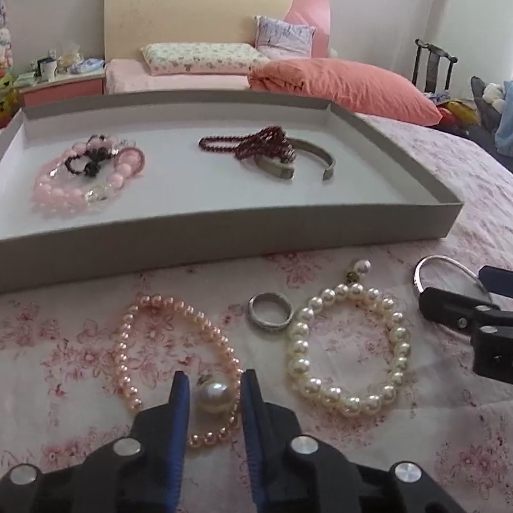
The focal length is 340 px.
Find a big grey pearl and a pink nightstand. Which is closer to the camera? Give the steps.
Big grey pearl: pixel (215, 396), depth ≈ 12.3 cm
Pink nightstand: pixel (66, 84), depth ≈ 140.1 cm
Comparison: 12.3 < 140.1
Answer: big grey pearl
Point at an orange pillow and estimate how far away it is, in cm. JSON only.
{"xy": [360, 87], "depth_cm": 98.7}
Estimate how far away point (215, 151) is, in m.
0.260
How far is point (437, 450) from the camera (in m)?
0.118
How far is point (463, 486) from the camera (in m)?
0.105
